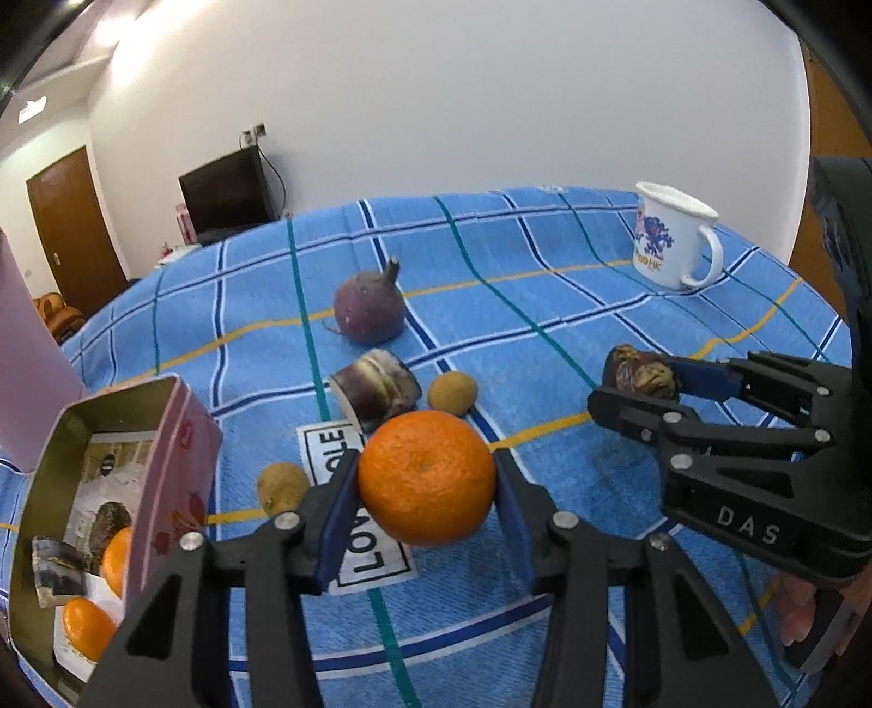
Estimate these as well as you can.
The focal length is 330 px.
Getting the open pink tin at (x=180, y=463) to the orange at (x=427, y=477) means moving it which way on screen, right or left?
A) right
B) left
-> A) right
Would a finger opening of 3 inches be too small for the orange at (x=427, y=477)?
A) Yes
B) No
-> B) No
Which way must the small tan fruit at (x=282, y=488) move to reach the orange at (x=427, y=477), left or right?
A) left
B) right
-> B) right
